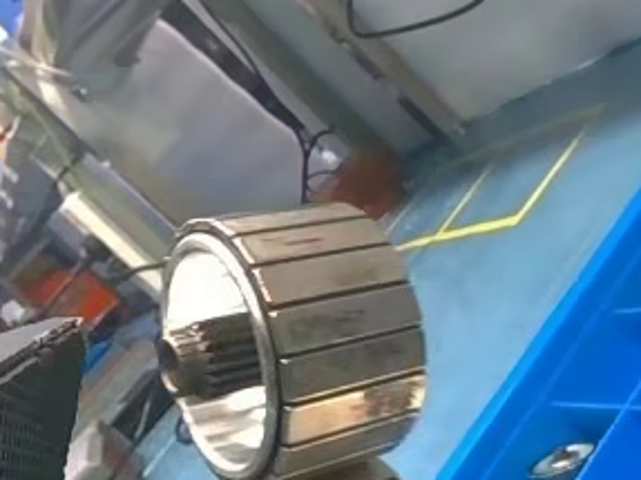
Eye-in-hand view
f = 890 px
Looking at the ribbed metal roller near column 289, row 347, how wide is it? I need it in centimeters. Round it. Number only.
4

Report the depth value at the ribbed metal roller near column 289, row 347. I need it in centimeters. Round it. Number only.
11

